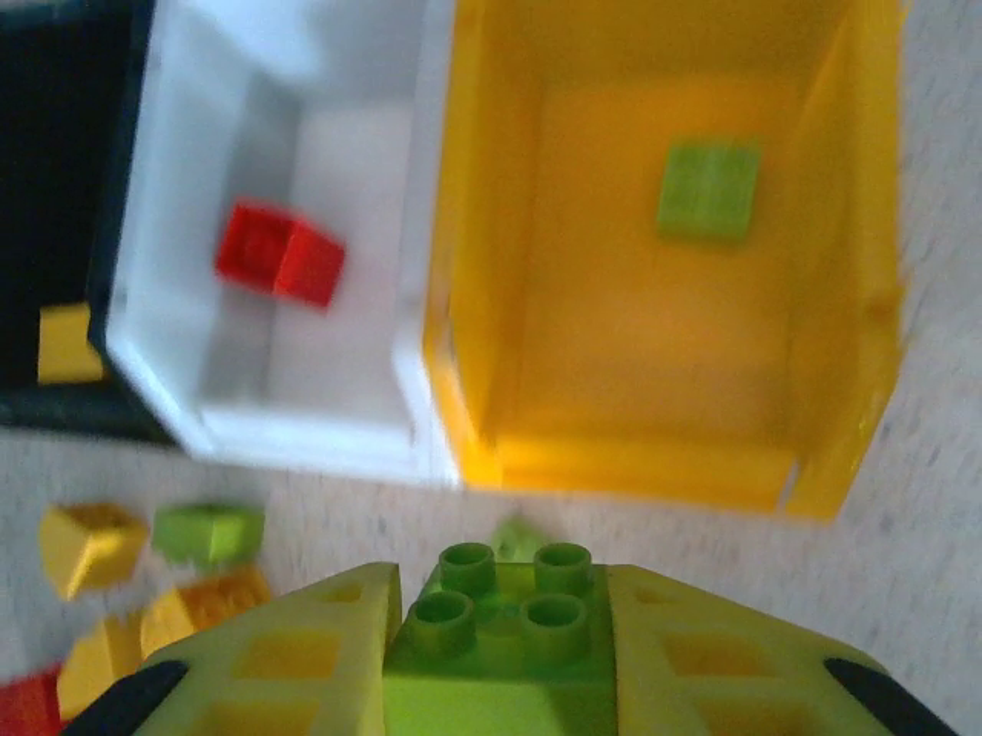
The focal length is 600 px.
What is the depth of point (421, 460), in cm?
21.1
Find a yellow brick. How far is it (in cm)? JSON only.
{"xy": [66, 341], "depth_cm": 27.4}
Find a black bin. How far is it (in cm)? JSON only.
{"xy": [46, 154], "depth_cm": 29.1}
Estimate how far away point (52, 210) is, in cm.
29.6
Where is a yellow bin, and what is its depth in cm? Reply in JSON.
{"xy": [476, 307], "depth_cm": 18.4}
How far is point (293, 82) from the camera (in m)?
0.269
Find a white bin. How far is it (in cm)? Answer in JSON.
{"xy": [184, 200], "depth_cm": 22.7}
